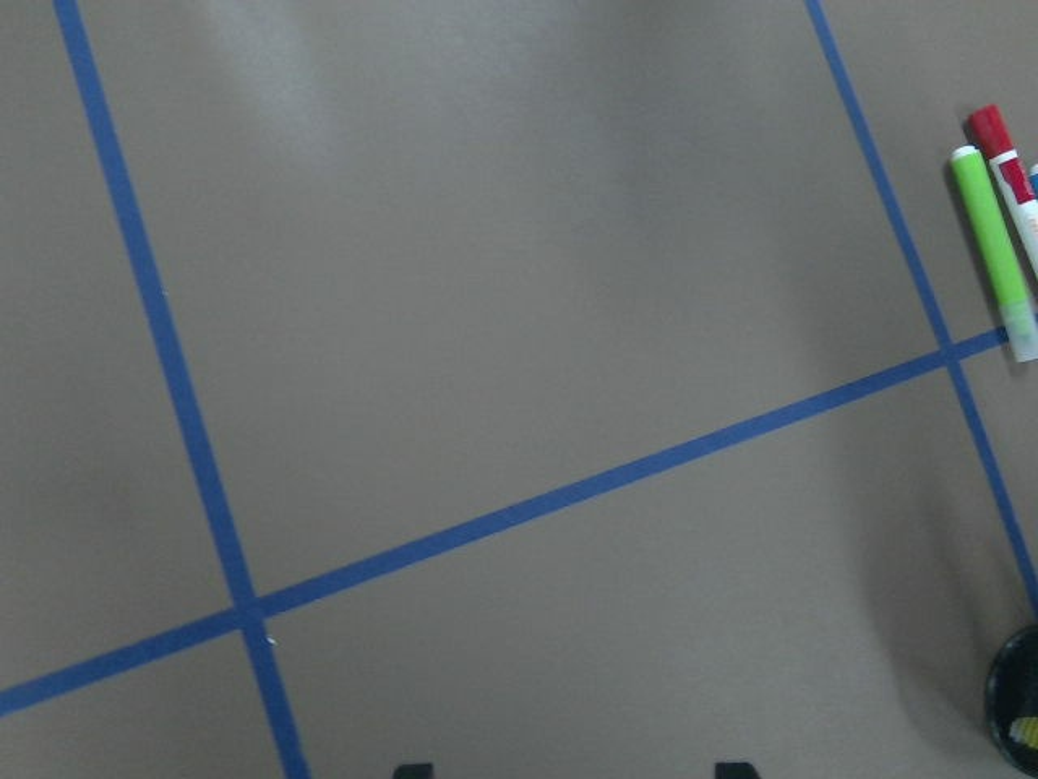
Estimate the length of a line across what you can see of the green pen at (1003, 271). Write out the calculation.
True size: about 13.3 cm
Edge pixels: (962, 146), (1032, 359)
Apparent size = sqrt((1032 - 962)^2 + (359 - 146)^2) = 224 px
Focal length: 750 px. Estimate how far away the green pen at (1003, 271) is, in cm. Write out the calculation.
Distance from the camera = focal length * true size / apparent size = 750 * 13.3 / 224 = 44.5 cm
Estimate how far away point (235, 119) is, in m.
0.361
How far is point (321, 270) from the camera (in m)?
0.361
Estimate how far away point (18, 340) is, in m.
0.326
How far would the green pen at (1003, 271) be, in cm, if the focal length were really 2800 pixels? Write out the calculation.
Distance from the camera = focal length * true size / apparent size = 2800 * 13.3 / 224 = 166.2 cm
